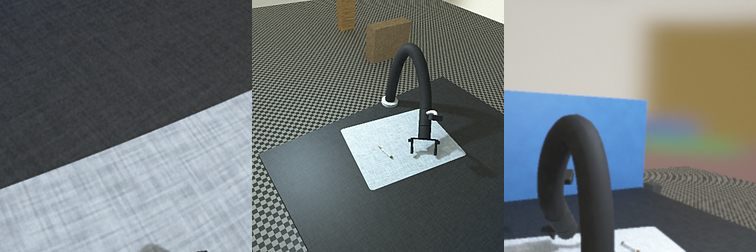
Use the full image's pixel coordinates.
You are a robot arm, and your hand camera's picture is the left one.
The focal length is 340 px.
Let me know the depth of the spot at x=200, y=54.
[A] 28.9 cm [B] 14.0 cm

A

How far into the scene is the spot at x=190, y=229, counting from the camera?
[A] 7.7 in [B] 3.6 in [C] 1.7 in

A

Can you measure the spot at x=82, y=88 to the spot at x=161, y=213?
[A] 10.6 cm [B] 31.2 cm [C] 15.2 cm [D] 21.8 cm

A

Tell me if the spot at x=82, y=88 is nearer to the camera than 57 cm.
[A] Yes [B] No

A

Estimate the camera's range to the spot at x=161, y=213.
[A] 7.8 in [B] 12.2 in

A

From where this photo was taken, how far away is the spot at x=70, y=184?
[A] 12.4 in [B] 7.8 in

B

